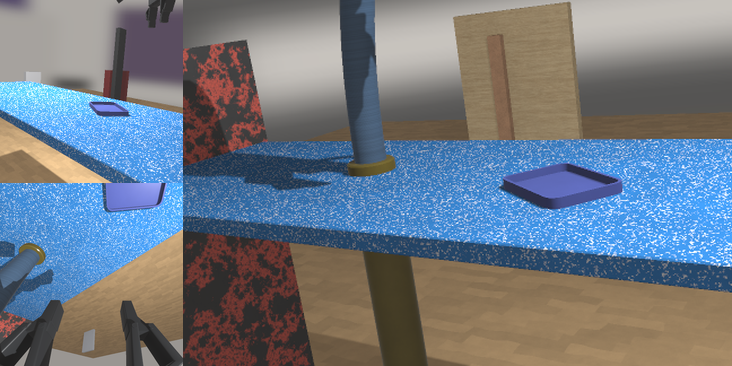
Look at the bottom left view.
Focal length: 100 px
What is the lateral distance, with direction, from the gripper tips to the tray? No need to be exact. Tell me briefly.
Just about 4 inches to the right.
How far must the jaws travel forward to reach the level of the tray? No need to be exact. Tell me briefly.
Around 12 inches forward.
